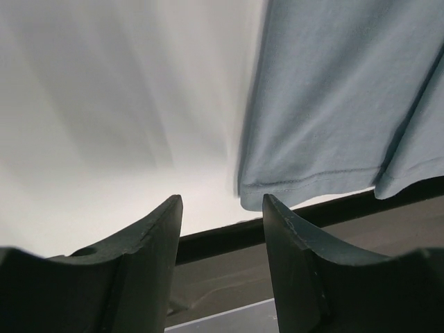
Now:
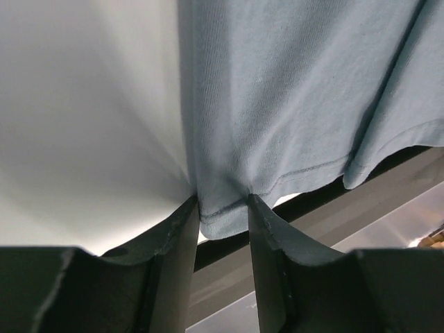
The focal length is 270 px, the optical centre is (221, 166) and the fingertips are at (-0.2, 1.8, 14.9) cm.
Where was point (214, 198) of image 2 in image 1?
[255, 170]
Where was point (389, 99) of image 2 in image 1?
[419, 117]
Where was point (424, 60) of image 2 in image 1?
out of view
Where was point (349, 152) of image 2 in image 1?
[381, 165]
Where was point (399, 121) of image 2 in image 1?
[432, 144]
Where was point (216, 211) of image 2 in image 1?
[254, 182]
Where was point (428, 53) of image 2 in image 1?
out of view
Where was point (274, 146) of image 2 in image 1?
[310, 138]
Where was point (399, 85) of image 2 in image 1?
[428, 106]
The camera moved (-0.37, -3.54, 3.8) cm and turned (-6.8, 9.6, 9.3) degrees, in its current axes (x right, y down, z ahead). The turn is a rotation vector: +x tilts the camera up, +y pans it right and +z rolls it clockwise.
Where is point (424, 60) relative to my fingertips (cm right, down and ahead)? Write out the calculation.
In image 1: out of view, so can't triangulate
Depth by eye ≈ 15.7 cm
Right of the camera ≈ 12.0 cm
Down from the camera ≈ -6.3 cm
Offset = (right, down, depth) − fingertips = (12.0, -6.3, 15.7) − (-0.2, 1.8, 14.9) = (12.2, -8.1, 0.8) cm
Between the fingers? no
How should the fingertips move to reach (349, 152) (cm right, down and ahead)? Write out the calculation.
In image 1: (381, 165)
Lens distortion: small
Without the rotation = (381, 165) rotated by (6.8, -9.6, -9.3) degrees = (322, 113)
Shift in y = 113 − 152 = -39 px
Pixels from centre = 113 − 166 = -53 px
Depth = (focal length × move down − pixels from centre × move ahead) / shift = (270 × (-3.54) − (-53) × 3.8) / (-39) = (-955.8 − (-201.4)) / (-39) = -754.4 / (-39) = 19.3 cm
Right of the camera = (x − centre x) × depth / focal length = (349 − 221) × 19.3 / 270 = 9.1 cm
Down from the camera = (y − centre y) × depth / focal length = (152 − 166) × 19.3 / 270 = -1.0 cm
Offset = (right, down, depth) − fingertips = (9.1, -1.0, 19.3) − (-0.2, 1.8, 14.9) = (9.3, -2.8, 4.4) cm
Between the fingers? no
